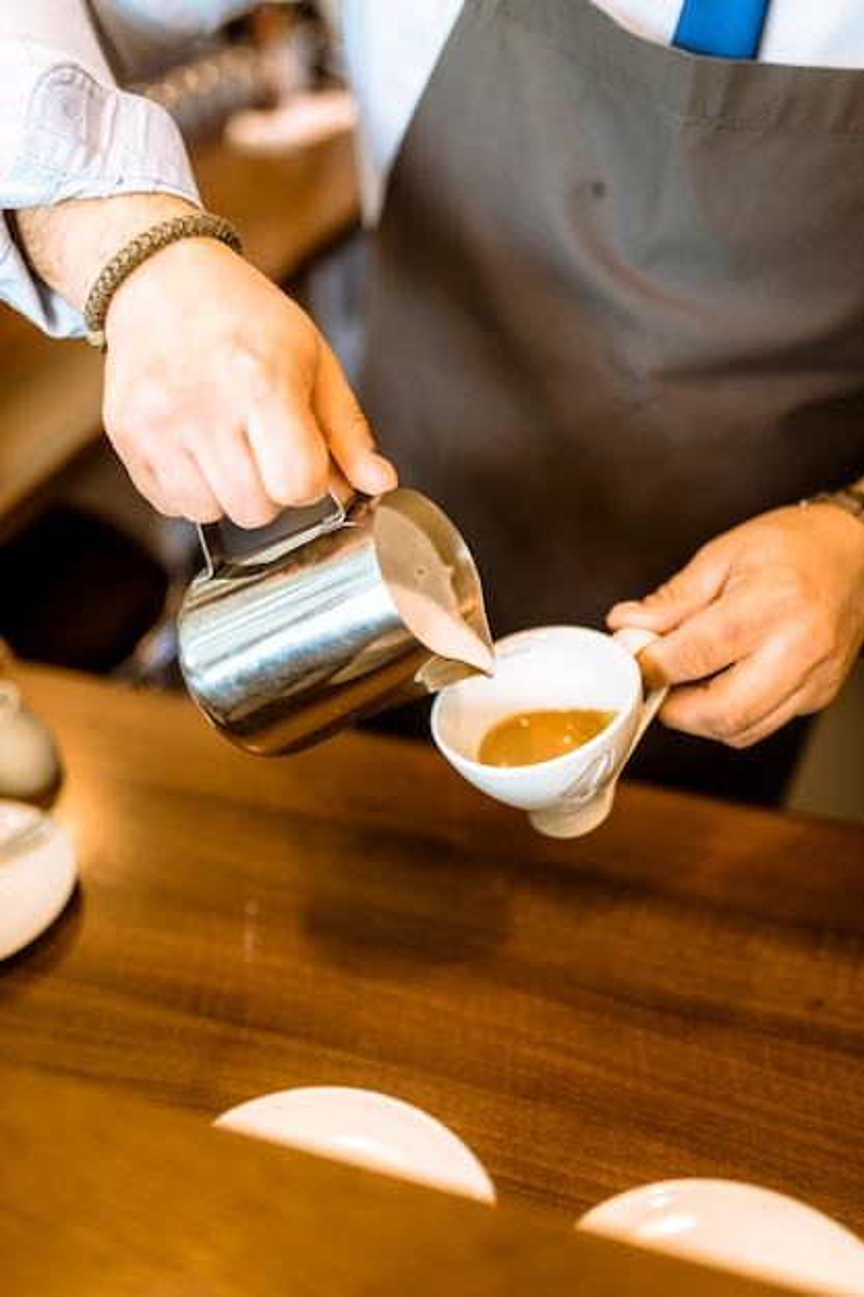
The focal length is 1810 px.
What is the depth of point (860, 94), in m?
0.806
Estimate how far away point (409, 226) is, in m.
0.961
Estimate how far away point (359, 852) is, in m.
0.807
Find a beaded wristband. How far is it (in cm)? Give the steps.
Location: (141, 255)
Endpoints: (85, 311), (212, 214)
Size in pixels = sqrt((212 - 85)^2 + (311 - 214)^2) = 160 px
True size ≈ 6.1 cm
Distance from the camera = focal length * true size / size in pixels = 1810 * 6.1 / 160 = 69.0 cm
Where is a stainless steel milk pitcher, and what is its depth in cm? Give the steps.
Location: (332, 620)
Endpoints: (187, 678), (473, 566)
Size in pixels = sqrt((473 - 187)^2 + (678 - 566)^2) = 307 px
True size ≈ 11.5 cm
Distance from the camera = focal length * true size / size in pixels = 1810 * 11.5 / 307 = 67.8 cm
